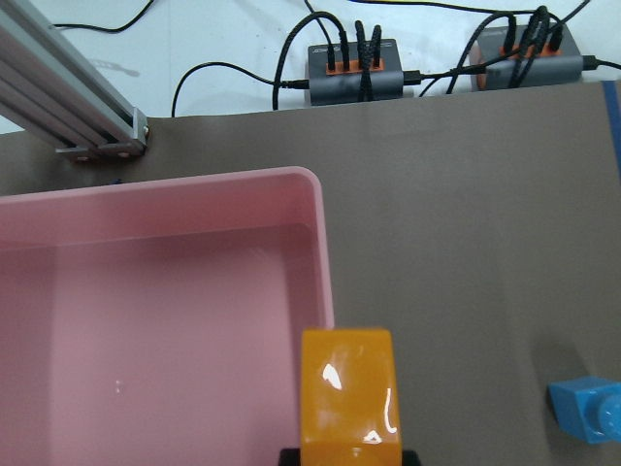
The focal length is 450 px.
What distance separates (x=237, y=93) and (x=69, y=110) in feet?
0.738

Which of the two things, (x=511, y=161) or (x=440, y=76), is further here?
(x=440, y=76)

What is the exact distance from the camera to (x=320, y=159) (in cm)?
35.8

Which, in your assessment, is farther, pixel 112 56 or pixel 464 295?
pixel 112 56

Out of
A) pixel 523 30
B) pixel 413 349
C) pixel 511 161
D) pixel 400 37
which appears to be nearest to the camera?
pixel 413 349

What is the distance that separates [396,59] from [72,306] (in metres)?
0.372

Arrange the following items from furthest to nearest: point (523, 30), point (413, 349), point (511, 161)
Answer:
point (523, 30)
point (511, 161)
point (413, 349)

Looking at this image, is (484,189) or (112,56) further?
(112,56)

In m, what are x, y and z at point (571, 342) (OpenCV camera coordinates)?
(0.185, 0.079, 0.320)

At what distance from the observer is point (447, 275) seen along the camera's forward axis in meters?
0.334

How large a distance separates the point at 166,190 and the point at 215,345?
131 millimetres

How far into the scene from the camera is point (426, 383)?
0.321 meters

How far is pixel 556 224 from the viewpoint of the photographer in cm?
33.7

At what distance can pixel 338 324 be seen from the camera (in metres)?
0.332

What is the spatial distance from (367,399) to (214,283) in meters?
0.226

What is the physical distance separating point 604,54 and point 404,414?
0.425m

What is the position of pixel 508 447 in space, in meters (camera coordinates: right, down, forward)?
(0.137, 0.149, 0.310)

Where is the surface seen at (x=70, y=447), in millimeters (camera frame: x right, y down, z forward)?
(-176, 157, 325)

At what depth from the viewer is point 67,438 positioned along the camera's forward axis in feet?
1.072

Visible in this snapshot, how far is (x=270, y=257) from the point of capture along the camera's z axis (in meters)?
0.344

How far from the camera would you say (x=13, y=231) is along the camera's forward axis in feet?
1.024

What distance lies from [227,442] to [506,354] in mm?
209

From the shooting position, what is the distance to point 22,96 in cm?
26.8
